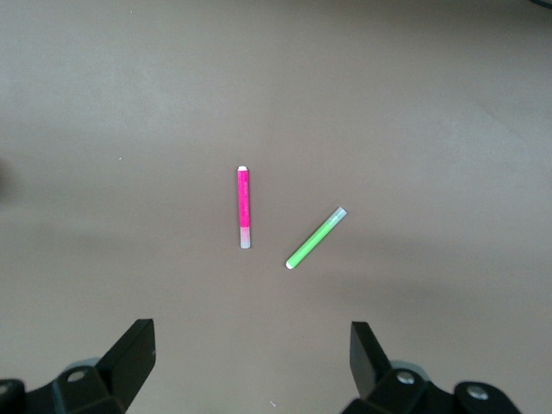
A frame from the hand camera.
Project the fingertip-to-light green pen at (x=324, y=228) vector onto the approach axis: how long is it?
A: 25.8 inches B: 15.0 inches
B

gap between jaw tips and the magenta-pink pen at (x=242, y=170)?
A: 15.0 inches B: 43.1 inches C: 30.4 inches D: 21.4 inches
A

What lateral correction lines the TCP up with the light green pen at (x=324, y=228)?
A: right 3.5 inches B: left 3.5 inches
A

